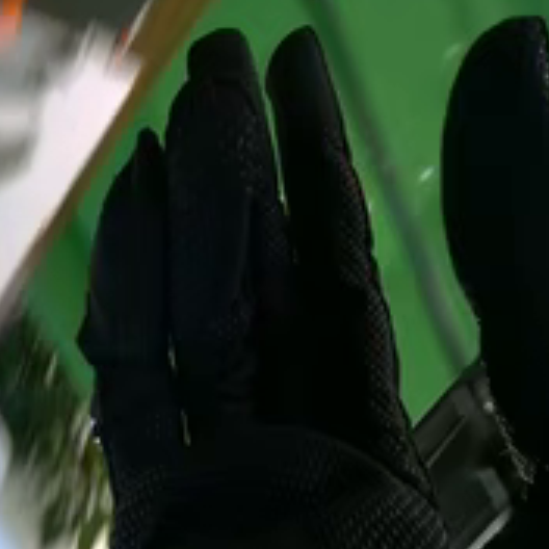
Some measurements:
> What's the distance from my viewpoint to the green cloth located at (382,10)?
115.2 centimeters
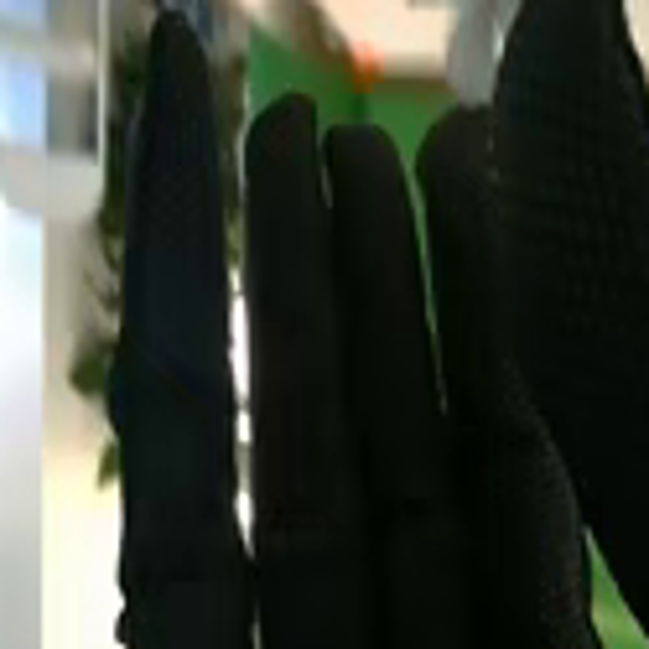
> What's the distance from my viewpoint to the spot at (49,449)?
271.5 centimeters
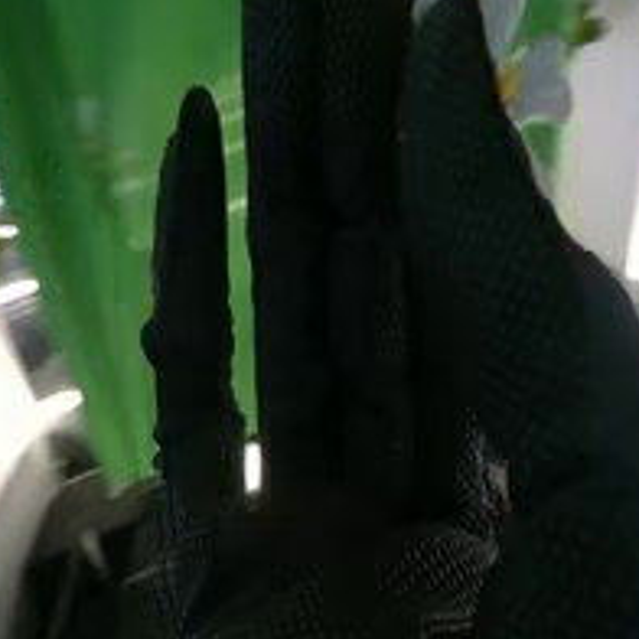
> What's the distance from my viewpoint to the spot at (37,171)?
104.7 centimeters
